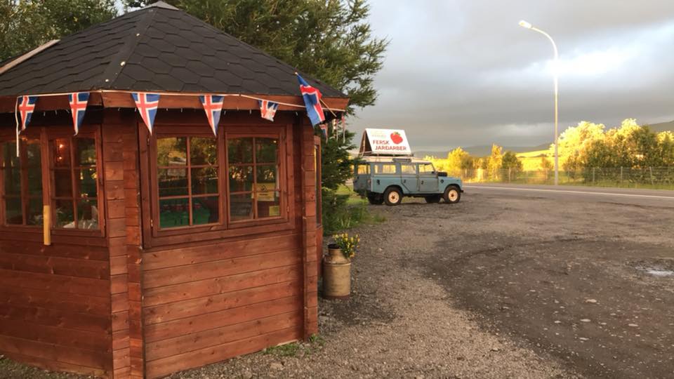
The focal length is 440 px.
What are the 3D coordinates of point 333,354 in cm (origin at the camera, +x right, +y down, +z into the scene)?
(-4, 175, 463)

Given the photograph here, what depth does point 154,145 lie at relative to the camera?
13.1 feet

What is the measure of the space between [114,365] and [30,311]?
1.16 metres

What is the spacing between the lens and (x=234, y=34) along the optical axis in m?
11.7

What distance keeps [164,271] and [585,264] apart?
771cm

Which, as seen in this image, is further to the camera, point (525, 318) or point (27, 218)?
point (525, 318)

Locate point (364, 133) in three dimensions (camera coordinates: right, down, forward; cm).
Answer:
(127, -261, 2052)

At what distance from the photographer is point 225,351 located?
445 centimetres

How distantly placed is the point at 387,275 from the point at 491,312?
230 centimetres

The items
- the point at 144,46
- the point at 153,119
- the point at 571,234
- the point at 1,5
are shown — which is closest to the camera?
the point at 153,119

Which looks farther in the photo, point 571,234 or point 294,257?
point 571,234

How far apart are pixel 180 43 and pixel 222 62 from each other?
52 centimetres

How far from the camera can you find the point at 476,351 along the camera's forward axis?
15.4 ft

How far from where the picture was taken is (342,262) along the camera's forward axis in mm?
6379

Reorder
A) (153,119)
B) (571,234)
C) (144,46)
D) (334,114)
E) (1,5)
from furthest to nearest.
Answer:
(571,234), (1,5), (334,114), (144,46), (153,119)

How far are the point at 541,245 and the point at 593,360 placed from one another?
6164mm

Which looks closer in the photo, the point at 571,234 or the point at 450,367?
the point at 450,367

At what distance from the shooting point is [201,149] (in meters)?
4.22

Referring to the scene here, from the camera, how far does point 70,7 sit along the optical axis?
35.6 ft

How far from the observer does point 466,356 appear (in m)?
4.59

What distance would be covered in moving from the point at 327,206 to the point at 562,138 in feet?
150

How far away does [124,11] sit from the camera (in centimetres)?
1286

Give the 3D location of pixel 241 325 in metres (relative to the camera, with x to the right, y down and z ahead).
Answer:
(-0.99, 1.40, 4.53)
